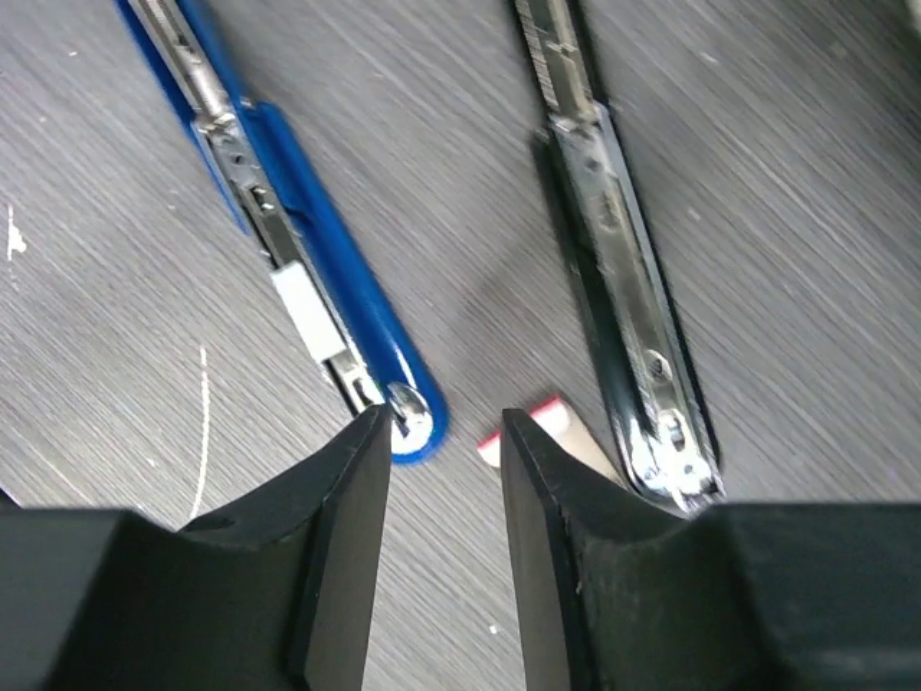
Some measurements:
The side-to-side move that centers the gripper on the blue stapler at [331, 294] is 0.041 m to the left.
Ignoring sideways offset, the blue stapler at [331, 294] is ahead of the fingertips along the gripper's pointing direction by 0.064 m.
